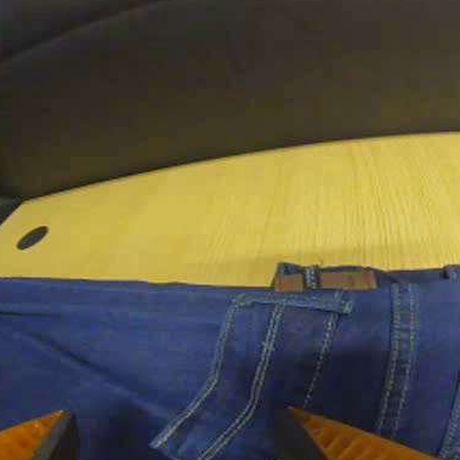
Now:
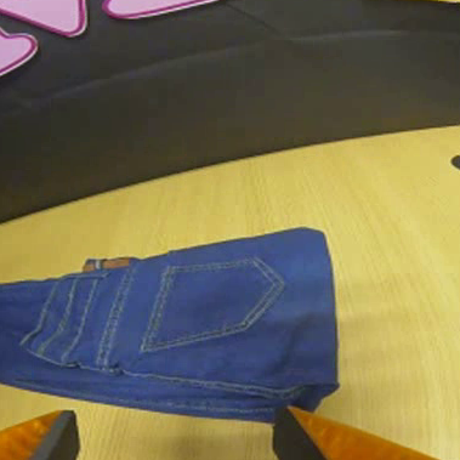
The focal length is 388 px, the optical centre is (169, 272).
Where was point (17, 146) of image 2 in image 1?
[143, 68]
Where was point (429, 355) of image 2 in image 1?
out of view
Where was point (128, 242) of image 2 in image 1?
[328, 237]
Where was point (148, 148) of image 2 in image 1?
[348, 98]
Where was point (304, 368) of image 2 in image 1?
out of view
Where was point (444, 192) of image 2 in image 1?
out of view
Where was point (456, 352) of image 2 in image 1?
out of view
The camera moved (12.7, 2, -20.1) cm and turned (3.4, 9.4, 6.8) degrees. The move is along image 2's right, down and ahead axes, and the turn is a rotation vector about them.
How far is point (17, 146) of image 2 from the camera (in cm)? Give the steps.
Same point in image 1: (143, 68)
Lens distortion: too large to triangulate
Depth by eye ≈ 53.7 cm
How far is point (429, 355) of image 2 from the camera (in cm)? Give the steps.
Same point in image 1: out of view, so can't triangulate
Depth by eye ≈ 24.3 cm
